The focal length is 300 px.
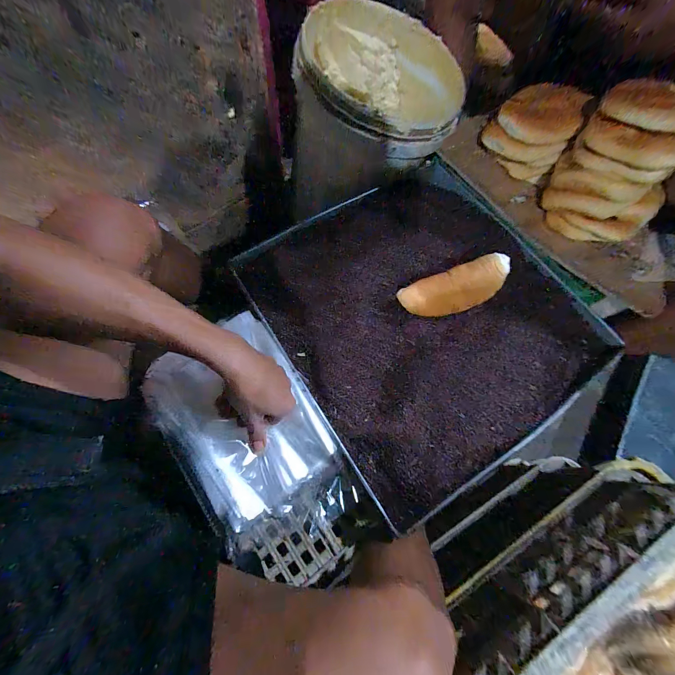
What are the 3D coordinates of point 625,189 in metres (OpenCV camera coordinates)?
(0.414, -0.212, 0.426)

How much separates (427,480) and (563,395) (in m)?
0.23

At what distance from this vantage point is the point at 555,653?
217mm

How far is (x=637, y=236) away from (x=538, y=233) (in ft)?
0.45

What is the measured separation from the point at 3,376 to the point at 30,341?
40 mm

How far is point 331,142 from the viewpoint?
1.731ft

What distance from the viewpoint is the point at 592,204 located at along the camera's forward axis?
458mm

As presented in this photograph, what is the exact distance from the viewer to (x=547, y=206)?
49.2 cm

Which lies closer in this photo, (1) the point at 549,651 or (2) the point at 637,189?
(1) the point at 549,651

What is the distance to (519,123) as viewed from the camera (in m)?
0.49

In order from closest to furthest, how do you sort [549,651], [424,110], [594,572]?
[549,651], [594,572], [424,110]

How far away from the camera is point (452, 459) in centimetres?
39.5

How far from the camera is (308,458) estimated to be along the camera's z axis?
388 mm

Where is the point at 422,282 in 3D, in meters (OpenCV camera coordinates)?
(0.115, -0.074, 0.399)

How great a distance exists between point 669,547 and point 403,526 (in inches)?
9.30

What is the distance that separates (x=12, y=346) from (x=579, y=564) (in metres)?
0.58

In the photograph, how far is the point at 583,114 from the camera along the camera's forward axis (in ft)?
1.50

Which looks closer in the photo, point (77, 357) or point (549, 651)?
point (549, 651)

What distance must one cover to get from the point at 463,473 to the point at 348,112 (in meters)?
0.56

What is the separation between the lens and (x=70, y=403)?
0.32 metres

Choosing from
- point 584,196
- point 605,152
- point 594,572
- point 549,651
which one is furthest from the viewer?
point 584,196

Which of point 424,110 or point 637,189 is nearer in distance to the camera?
point 637,189

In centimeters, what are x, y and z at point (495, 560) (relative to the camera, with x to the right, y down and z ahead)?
(18.6, 26.3, 35.0)
